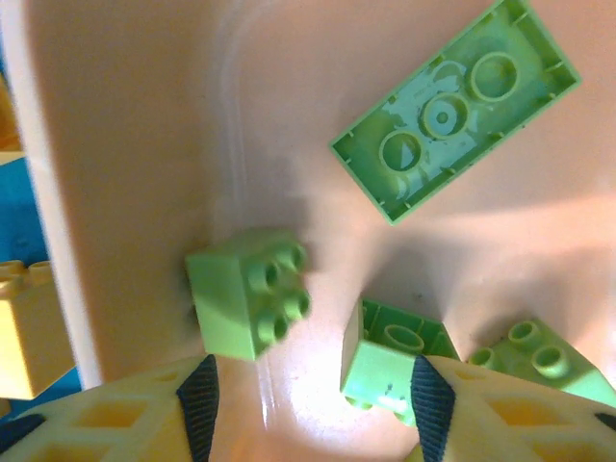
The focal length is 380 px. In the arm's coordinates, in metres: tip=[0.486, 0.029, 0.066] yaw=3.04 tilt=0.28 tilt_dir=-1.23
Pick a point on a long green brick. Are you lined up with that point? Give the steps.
Long green brick: at (453, 120)
Where the gripper would land: (330, 303)
Gap right in the image ≈ 0.038 m
Gap up in the image ≈ 0.062 m
Image right, in the arm's axes = (cos(yaw), sin(yaw)) = (cos(3.04), sin(3.04)) = (-0.995, 0.101)
Image up, in the arm's axes = (-sin(yaw), cos(yaw)) = (-0.101, -0.995)
Move = gap right × image right + gap up × image up = 0.038 × (-0.995, 0.101) + 0.062 × (-0.101, -0.995) = (-0.044, -0.058) m
Target = tip + move = (0.486, 0.029) + (-0.044, -0.058) = (0.442, -0.029) m
Distance to move = √((-0.044)² + (-0.058)²) = 0.073 m
Lined up (within 0.02 m)? 0.073 ≥ 0.02, so no
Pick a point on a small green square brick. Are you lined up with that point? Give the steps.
Small green square brick: at (247, 303)
Where the gripper would land: (330, 303)
Gap right in the image ≈ -0.019 m
Gap up in the image ≈ 0.013 m
Image right, in the arm's axes = (cos(yaw), sin(yaw)) = (cos(3.04), sin(3.04)) = (-0.995, 0.101)
Image up, in the arm's axes = (-sin(yaw), cos(yaw)) = (-0.101, -0.995)
Move = gap right × image right + gap up × image up = -0.019 × (-0.995, 0.101) + 0.013 × (-0.101, -0.995) = (0.018, -0.015) m
Target = tip + move = (0.486, 0.029) + (0.018, -0.015) = (0.504, 0.014) m
Distance to move = √(0.018² + (-0.015)²) = 0.023 m
Lined up (within 0.02 m)? 0.023 ≥ 0.02, so no
